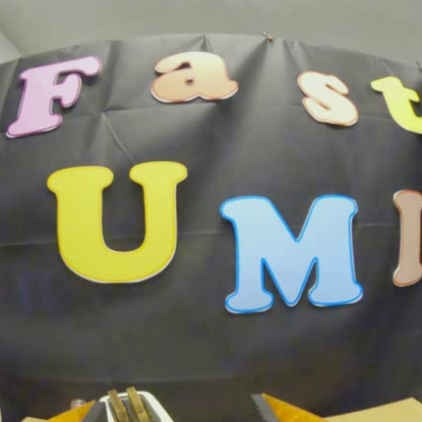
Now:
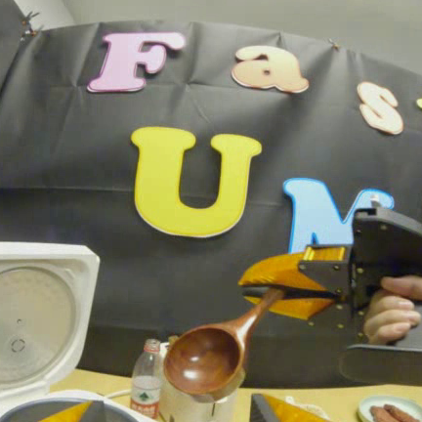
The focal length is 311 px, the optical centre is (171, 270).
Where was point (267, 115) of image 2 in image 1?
[194, 131]
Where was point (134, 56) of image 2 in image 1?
[49, 90]
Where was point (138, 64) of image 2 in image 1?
[53, 99]
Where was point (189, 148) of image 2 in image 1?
[107, 186]
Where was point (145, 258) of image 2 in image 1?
[82, 310]
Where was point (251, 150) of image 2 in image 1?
[175, 177]
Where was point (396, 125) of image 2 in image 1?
[349, 115]
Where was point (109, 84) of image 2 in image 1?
[26, 126]
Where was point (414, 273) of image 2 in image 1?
moved
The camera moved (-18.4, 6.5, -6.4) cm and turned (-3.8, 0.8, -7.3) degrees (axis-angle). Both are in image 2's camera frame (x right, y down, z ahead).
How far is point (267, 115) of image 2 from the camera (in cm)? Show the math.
In image 1: (194, 131)
Lens distortion: too large to triangulate
Estimated depth ≈ 79.6 cm
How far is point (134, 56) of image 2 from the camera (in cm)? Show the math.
In image 1: (49, 90)
Lens distortion: too large to triangulate
Estimated depth ≈ 78.9 cm
